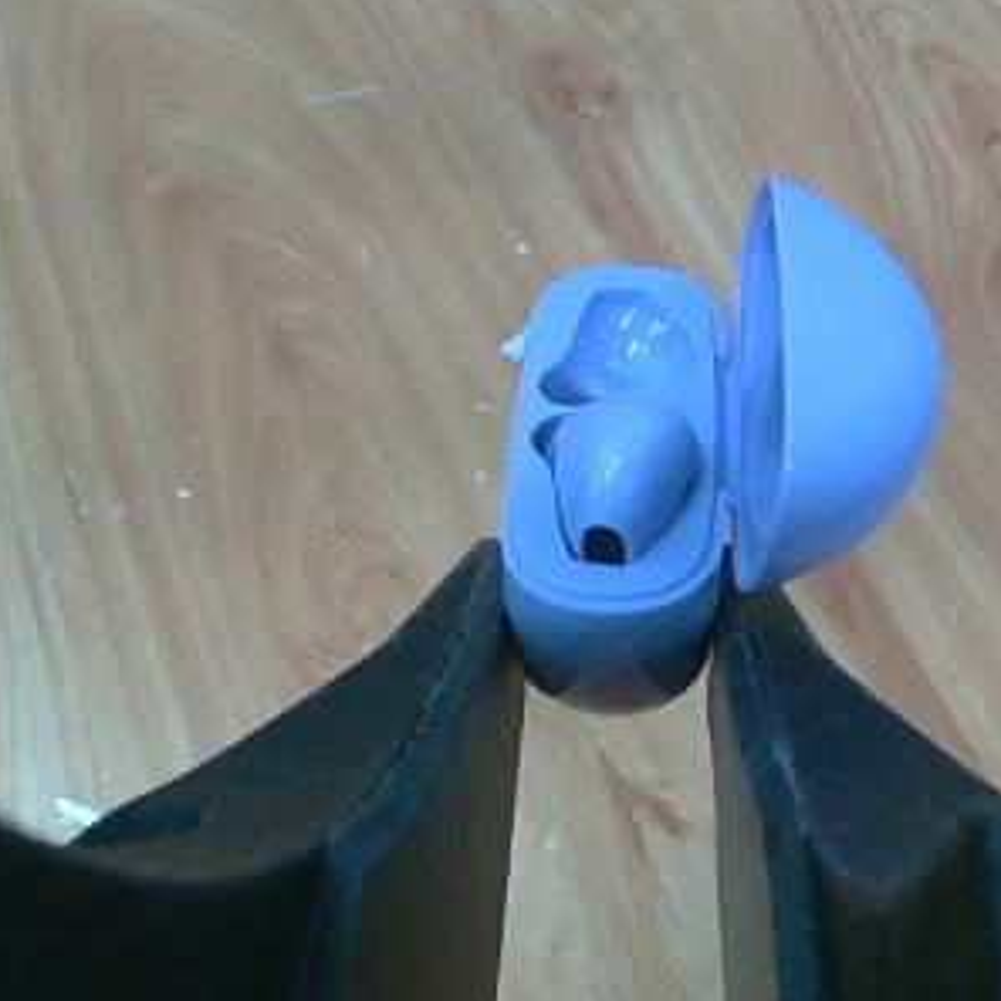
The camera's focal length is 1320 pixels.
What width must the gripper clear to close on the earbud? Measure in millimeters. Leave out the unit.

13

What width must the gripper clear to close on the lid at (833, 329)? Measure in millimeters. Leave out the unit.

19

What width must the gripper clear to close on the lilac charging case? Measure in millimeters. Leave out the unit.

46

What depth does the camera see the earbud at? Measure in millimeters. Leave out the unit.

118

